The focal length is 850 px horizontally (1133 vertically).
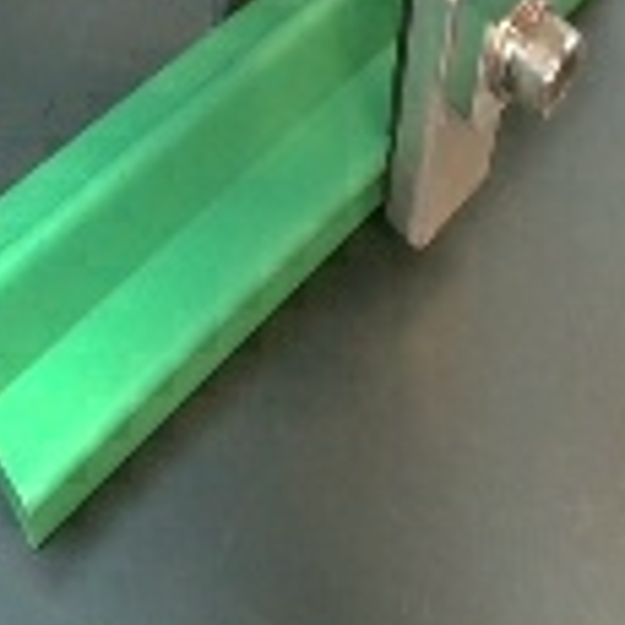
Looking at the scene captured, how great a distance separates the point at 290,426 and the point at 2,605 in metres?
0.047

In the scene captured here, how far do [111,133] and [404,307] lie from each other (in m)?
0.054

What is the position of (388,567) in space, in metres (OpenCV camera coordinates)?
(0.011, 0.028, 0.127)

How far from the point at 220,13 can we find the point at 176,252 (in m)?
0.044

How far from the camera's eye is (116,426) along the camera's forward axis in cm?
12.4

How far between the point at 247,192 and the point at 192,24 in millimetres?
46

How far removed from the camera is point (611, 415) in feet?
0.459

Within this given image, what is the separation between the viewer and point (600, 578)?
0.128m

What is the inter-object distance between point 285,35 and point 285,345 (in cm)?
3.8

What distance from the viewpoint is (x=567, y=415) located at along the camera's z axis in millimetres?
139

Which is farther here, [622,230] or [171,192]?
[622,230]

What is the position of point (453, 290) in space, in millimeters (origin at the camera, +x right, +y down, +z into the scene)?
(24, -3, 149)

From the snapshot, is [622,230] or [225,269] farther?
[622,230]

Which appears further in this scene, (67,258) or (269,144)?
(269,144)

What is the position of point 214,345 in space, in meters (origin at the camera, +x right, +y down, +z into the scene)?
(-0.015, 0.004, 0.134)

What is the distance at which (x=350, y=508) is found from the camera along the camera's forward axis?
0.427ft

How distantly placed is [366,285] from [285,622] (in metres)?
0.047

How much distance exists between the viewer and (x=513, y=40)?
0.120 m

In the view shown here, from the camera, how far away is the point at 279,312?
145 millimetres

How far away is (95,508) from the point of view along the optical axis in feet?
0.418

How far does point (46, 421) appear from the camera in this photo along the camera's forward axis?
0.399 ft
